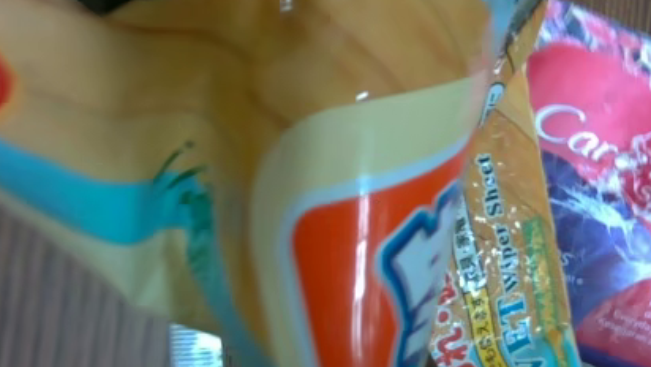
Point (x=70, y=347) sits 24 cm from the camera.
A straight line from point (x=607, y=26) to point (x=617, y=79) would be 2 cm long.
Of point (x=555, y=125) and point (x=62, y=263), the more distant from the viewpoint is point (x=62, y=263).
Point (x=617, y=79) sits 18 cm from the camera.
